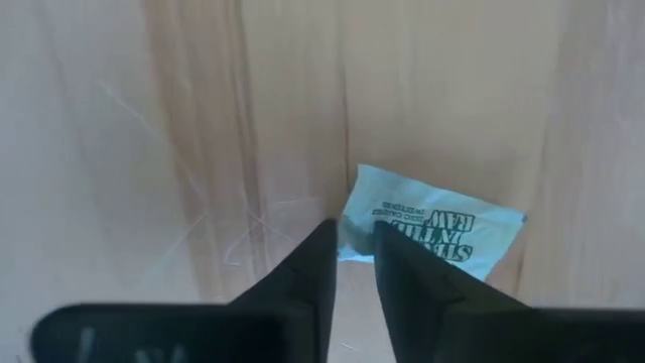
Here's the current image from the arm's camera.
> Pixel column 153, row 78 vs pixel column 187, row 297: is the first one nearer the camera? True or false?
true
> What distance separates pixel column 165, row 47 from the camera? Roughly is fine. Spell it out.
seventy-one millimetres
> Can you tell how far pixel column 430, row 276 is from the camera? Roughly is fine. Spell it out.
sixty-four millimetres
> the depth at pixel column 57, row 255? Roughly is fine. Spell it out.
eighty-three millimetres
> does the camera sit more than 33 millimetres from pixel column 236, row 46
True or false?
true
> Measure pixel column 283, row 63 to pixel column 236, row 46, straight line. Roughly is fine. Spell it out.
eleven millimetres
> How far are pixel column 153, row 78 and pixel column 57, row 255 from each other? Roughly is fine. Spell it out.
fifty-three millimetres
